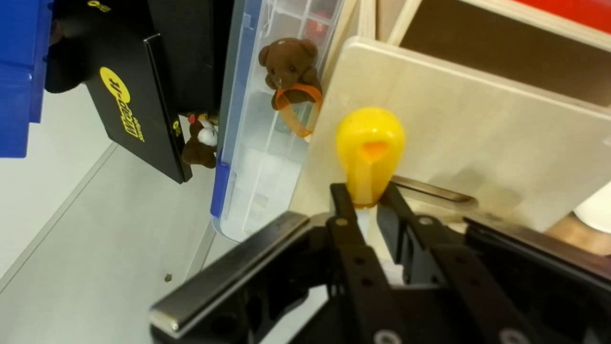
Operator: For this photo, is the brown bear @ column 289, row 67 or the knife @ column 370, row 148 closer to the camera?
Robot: Looks like the knife.
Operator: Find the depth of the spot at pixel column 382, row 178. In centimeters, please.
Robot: Maybe 15.6 cm.
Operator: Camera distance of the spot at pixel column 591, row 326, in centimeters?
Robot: 8.8 cm or so.
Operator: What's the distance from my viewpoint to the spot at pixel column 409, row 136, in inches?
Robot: It's roughly 6.8 in from the lens.
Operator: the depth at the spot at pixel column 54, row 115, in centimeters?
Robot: About 89.8 cm.
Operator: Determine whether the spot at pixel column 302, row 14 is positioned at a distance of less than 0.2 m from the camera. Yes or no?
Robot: no
